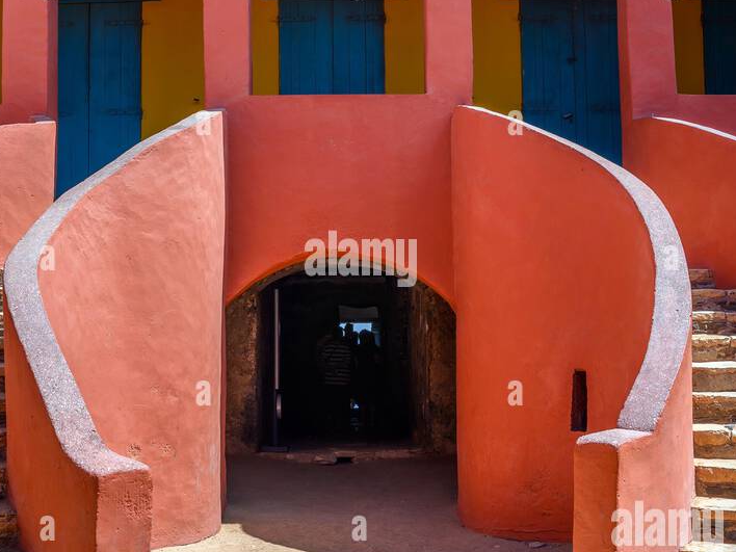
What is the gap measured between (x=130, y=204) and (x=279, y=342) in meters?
7.22

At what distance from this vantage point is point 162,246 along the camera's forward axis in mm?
6531

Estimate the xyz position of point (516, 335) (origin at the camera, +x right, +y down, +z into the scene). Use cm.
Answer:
(115, 46, 698)

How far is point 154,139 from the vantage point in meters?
6.54

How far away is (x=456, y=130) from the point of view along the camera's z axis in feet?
26.0

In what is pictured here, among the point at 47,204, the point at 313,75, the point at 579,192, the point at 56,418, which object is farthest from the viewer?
the point at 313,75

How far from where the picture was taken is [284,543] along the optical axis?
6.87 meters

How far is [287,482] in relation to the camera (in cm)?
941

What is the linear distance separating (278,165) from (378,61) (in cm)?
335

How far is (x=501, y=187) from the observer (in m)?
7.15

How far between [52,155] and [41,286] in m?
2.78

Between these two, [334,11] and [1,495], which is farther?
[334,11]

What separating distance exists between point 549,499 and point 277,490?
3240mm

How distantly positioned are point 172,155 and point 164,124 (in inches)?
178

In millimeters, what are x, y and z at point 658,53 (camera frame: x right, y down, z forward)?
(2675, -2045, 8391)

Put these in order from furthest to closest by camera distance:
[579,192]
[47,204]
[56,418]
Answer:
[47,204]
[579,192]
[56,418]

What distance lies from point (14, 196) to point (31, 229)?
6.64 feet

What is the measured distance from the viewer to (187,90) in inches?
426

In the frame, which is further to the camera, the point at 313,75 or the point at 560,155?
the point at 313,75

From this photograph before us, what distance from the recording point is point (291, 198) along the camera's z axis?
7.97 metres

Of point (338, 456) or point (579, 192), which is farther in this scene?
point (338, 456)

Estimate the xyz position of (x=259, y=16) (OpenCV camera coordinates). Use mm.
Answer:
(-1301, -3100, 10859)

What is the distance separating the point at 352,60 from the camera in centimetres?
1080
